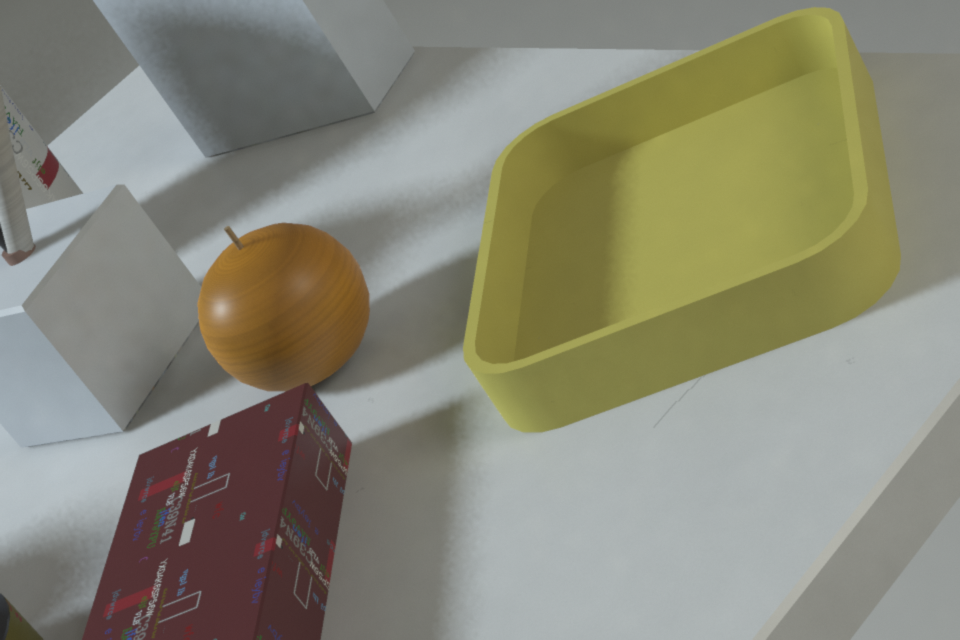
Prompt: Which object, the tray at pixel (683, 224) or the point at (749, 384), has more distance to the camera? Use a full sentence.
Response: Comparing how far the tray at pixel (683, 224) and the point at (749, 384) are from the camera, the farther is the tray at pixel (683, 224).

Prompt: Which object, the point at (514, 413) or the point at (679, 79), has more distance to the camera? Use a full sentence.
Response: Comparing how far the point at (514, 413) and the point at (679, 79) are from the camera, the farther is the point at (679, 79).

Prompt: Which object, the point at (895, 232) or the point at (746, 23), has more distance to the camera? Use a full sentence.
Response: Comparing how far the point at (895, 232) and the point at (746, 23) are from the camera, the farther is the point at (746, 23).

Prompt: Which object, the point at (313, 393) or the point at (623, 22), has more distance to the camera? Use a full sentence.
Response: Comparing how far the point at (313, 393) and the point at (623, 22) are from the camera, the farther is the point at (623, 22).

